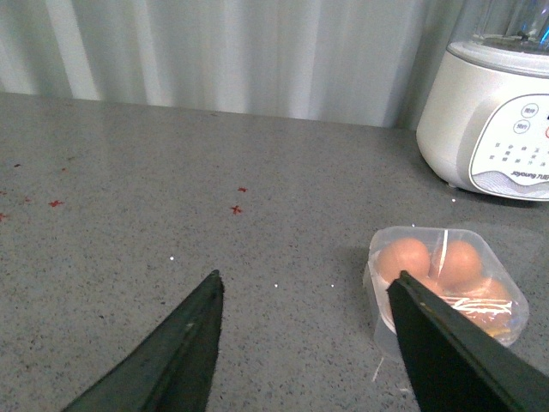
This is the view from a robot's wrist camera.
lateral correction for the box at (452, 261) = right 138 millimeters
approach-axis distance from fingertips to the box at (452, 261) = 144 millimeters
